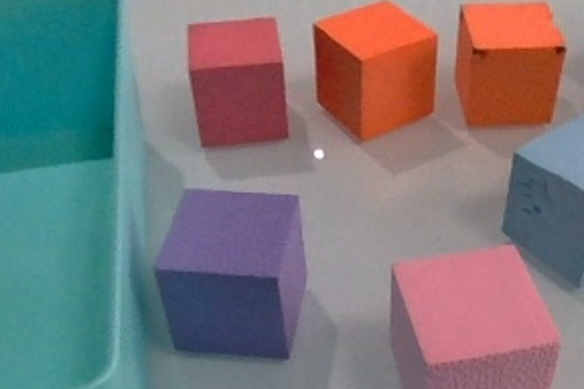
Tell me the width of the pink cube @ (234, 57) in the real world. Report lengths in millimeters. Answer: Somewhere near 57 mm.
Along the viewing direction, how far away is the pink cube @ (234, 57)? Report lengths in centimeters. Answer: About 50.3 cm from the camera.
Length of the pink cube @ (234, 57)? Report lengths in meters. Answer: I'd put the pink cube @ (234, 57) at 0.079 m.
